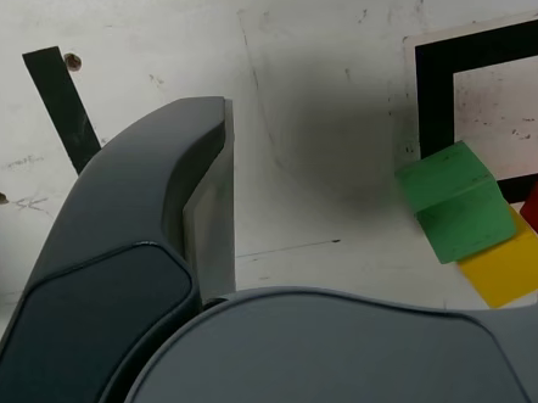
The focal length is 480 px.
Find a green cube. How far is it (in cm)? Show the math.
Position in the image: (455, 199)
Edge pixels: (433, 154), (480, 249)
Span in pixels = √((480 - 433)² + (249 - 154)²) = 106 px
Physical span ≈ 5.4 cm
Distance = focal length × physical span / span in pixels = 480 × 5.4 / 106 = 24.5 cm
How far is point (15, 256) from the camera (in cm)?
30.6
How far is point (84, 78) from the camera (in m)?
0.246
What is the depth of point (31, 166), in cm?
27.3
